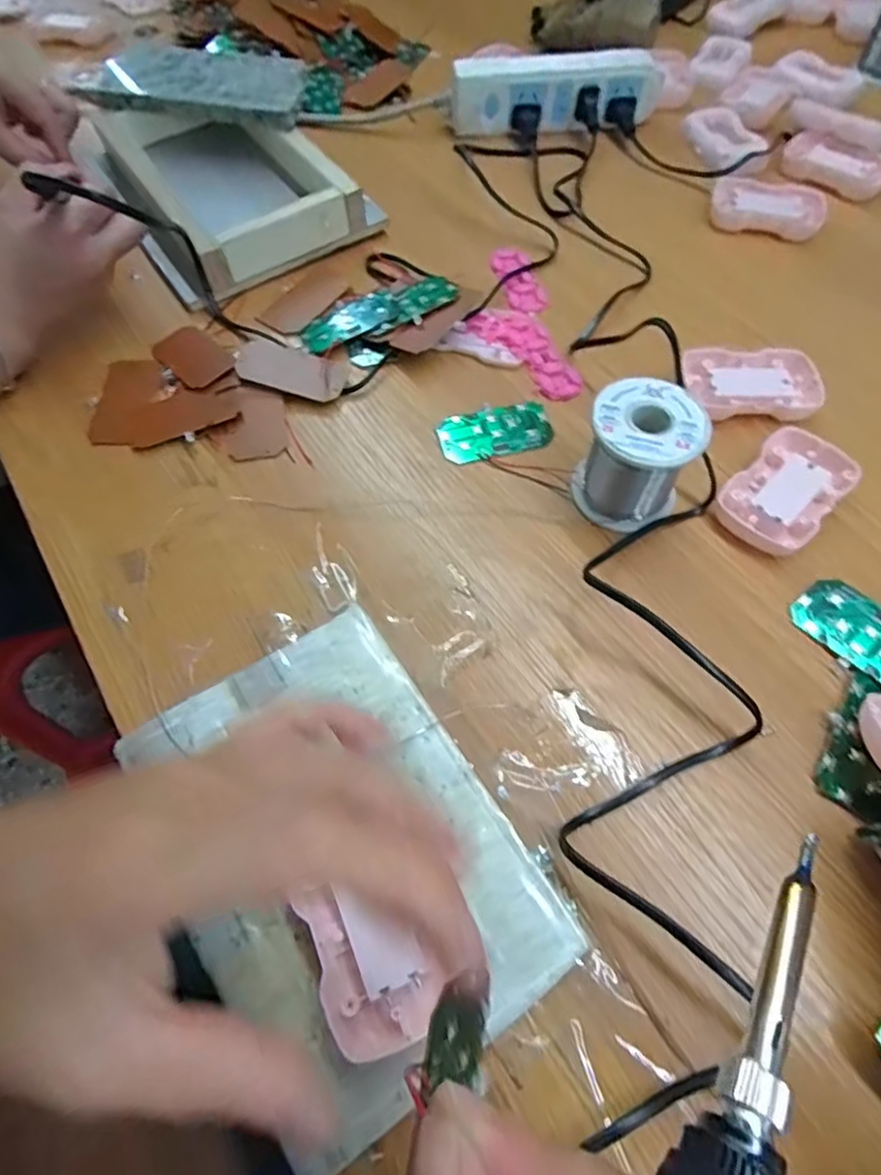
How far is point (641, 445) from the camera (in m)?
0.329
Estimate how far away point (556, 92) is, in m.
0.555
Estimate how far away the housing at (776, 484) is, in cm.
37.4
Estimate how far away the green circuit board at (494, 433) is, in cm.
40.8
